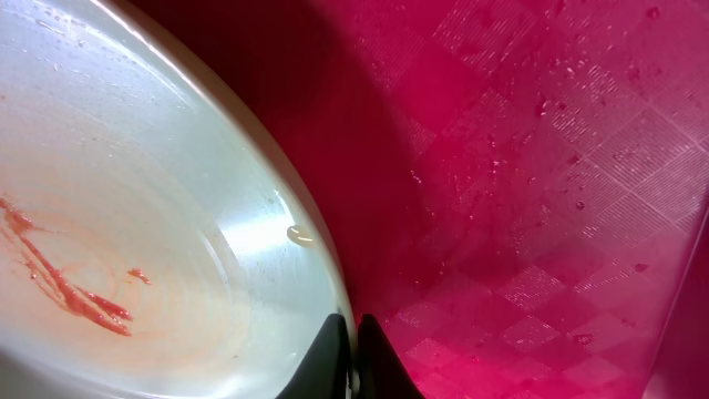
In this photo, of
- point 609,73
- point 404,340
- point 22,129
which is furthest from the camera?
point 404,340

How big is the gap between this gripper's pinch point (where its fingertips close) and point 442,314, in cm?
2.6

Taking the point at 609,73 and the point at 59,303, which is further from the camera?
the point at 59,303

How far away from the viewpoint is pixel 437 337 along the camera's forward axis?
0.104 metres

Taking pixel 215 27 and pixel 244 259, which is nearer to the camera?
pixel 215 27

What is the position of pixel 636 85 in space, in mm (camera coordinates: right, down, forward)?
(49, -19, 61)

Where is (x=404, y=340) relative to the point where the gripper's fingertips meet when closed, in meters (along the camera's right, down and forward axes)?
(0.016, 0.008, 0.012)

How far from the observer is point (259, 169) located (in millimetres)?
77

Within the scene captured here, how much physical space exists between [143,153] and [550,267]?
9.7 centimetres

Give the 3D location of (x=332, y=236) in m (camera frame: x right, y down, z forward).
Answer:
(-0.005, 0.010, 0.090)

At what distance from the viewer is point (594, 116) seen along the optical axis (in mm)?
65

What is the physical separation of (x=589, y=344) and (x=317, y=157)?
88 mm

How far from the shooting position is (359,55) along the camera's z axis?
0.217 ft

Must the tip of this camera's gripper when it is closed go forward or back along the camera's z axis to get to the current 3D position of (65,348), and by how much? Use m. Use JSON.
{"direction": "forward", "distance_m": 0.036}

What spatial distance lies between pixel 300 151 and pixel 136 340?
0.304 feet

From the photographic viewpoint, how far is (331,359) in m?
0.068

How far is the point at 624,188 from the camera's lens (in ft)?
0.233

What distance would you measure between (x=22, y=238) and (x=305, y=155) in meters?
0.091

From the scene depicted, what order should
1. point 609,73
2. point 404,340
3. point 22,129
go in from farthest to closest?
1. point 404,340
2. point 22,129
3. point 609,73

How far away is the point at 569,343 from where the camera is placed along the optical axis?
9.7cm

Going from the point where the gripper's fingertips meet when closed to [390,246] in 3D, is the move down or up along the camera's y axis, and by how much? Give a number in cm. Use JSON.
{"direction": "up", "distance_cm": 2.3}

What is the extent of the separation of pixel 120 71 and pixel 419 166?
0.063m

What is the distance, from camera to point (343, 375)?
0.072 m

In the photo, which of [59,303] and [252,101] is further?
[59,303]

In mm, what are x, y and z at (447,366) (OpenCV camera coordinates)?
(30, 52, 110)

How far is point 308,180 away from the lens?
8.2cm

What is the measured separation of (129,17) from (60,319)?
11.0 cm
